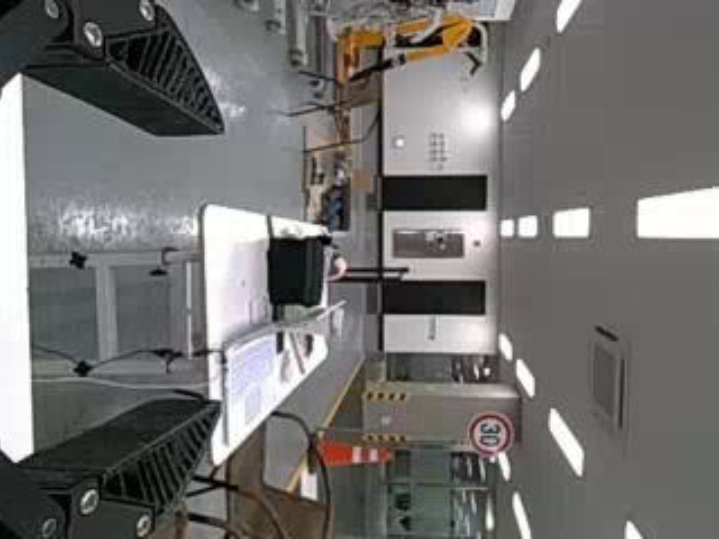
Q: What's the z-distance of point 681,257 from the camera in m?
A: 2.80 m.
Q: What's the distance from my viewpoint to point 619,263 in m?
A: 3.80 m.
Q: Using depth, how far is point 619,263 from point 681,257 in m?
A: 1.01 m.
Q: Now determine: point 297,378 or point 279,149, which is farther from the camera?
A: Point 279,149.
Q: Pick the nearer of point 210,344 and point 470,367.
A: Point 210,344.
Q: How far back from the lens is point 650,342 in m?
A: 3.24 m.
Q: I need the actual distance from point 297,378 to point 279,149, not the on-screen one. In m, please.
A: 2.52 m.
